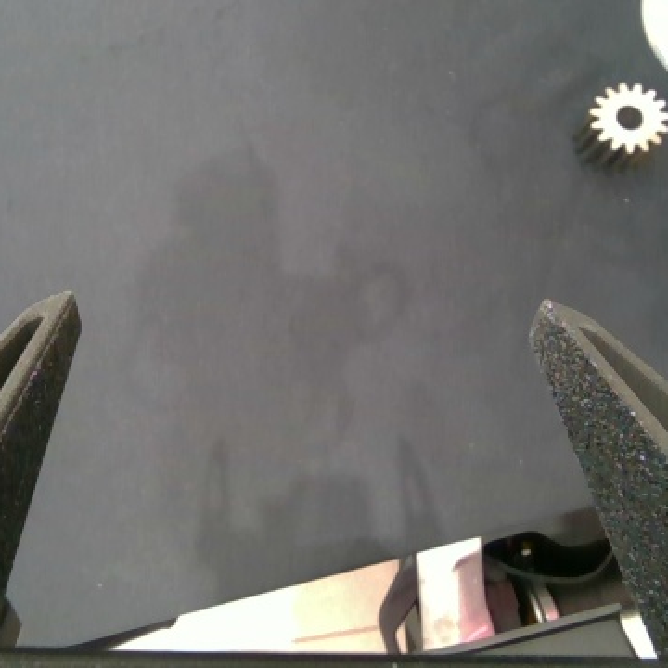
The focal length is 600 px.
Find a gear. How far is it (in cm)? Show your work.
Pixel: (624, 128)
Edge pixels: (590, 109), (654, 144)
Size in pixels = sqrt((654 - 590)**2 + (144 - 109)**2) = 73 px
Physical size ~ 3.9 cm
Depth = focal length * physical size / size in pixels = 600 * 3.9 / 73 = 32.1 cm
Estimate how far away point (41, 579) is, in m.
0.337
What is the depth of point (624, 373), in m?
0.103
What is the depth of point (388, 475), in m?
0.333
